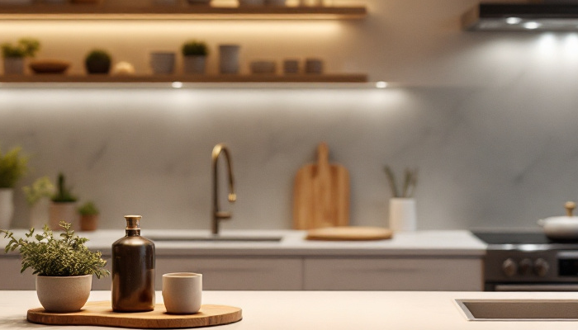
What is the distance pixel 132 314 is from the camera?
7.42 feet

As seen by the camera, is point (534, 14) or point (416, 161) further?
point (416, 161)

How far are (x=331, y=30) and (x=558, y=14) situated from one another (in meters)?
1.18

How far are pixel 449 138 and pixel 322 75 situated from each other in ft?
2.47

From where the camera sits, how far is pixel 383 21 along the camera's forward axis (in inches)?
177

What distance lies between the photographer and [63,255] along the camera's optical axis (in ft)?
7.63

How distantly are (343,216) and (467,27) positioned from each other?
111cm

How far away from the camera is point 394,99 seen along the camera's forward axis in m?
4.54

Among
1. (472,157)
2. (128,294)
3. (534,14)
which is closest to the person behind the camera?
(128,294)

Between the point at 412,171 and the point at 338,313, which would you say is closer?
the point at 338,313

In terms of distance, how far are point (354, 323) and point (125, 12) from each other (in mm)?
2568

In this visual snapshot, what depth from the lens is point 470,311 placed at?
8.11 ft

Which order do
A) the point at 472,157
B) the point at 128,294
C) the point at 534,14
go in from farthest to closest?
the point at 472,157, the point at 534,14, the point at 128,294

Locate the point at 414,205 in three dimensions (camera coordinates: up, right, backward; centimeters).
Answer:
(-20, 62, -446)

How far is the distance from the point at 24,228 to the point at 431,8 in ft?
7.61

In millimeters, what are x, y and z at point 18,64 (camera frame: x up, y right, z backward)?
(486, -1299, -4458)

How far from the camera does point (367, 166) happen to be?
456 centimetres

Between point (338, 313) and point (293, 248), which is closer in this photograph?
point (338, 313)

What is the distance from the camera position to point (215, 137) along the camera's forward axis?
15.2ft

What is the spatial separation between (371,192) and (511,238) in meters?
0.76

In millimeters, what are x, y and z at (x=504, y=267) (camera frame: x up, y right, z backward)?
(-428, 900, -3754)

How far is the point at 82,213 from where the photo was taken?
4.47 m

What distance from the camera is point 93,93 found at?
4658 millimetres
